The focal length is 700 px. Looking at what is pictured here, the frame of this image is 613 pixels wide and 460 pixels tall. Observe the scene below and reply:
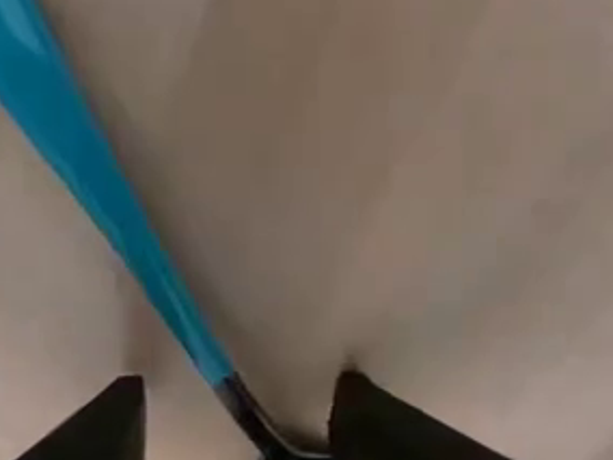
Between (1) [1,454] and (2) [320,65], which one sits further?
(1) [1,454]

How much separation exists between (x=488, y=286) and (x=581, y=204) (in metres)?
0.01

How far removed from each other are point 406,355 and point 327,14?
0.05 meters

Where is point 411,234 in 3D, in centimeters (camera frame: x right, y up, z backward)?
(1.2, -0.1, -8.9)

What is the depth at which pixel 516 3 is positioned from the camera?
2.98 inches

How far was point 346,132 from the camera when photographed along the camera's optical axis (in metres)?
0.08

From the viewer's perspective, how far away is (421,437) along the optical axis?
85 millimetres

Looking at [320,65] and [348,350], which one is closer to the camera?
[320,65]

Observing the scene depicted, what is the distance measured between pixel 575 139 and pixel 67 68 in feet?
0.18

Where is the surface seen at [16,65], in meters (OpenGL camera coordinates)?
(-0.031, 0.018, -0.073)

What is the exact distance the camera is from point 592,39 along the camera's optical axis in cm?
7.8

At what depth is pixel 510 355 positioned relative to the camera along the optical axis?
101 mm

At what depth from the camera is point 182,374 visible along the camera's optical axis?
100 millimetres

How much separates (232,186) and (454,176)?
1.01 inches

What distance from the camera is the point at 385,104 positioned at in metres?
0.08

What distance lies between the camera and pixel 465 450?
0.08 m

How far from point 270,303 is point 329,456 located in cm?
3.2

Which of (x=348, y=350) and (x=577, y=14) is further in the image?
(x=348, y=350)

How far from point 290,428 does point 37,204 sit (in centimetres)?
5.2

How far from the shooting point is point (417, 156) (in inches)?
3.30

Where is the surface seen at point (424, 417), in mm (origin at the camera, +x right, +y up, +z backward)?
(14, -24, -91)
